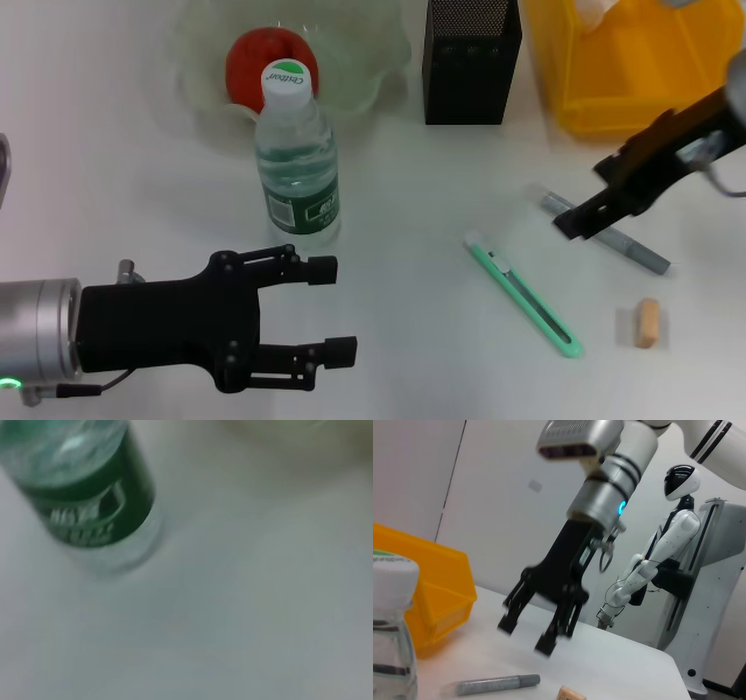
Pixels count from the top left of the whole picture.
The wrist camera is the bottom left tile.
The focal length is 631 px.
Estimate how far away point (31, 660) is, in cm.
31.1
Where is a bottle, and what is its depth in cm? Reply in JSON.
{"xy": [76, 470], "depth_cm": 25.7}
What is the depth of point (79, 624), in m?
0.316
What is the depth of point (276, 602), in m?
0.308
